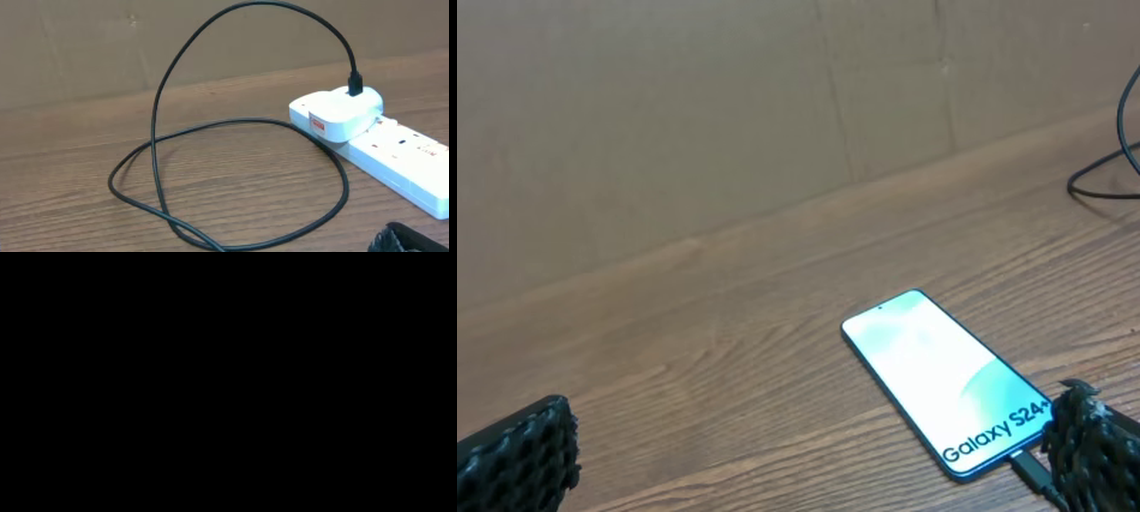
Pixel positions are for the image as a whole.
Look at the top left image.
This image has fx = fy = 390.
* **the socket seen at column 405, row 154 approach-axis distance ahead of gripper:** 225 mm
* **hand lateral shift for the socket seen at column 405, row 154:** 192 mm to the right
